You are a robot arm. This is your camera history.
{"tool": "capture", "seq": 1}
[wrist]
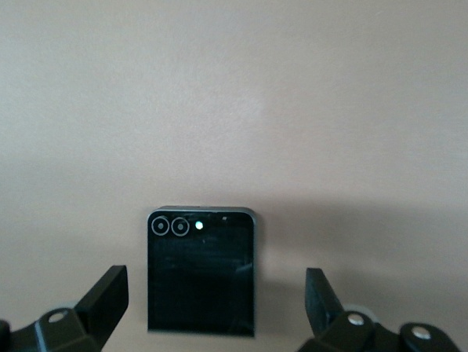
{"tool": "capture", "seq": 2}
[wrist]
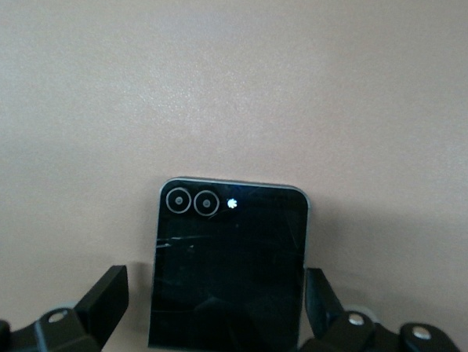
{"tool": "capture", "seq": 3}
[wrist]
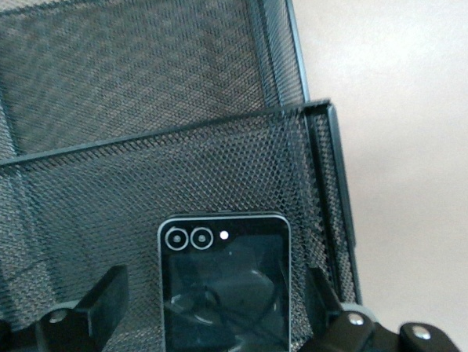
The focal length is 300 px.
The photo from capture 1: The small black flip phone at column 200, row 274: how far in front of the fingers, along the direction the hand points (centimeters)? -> 2.9 cm
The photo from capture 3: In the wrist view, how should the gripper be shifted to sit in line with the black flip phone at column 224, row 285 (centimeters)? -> 0.3 cm to the right, 0.7 cm down
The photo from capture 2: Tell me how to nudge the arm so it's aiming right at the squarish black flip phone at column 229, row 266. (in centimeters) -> 0.6 cm to the right, 1.5 cm up
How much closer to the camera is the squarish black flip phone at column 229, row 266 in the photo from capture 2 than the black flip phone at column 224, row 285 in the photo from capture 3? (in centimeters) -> 2.5 cm
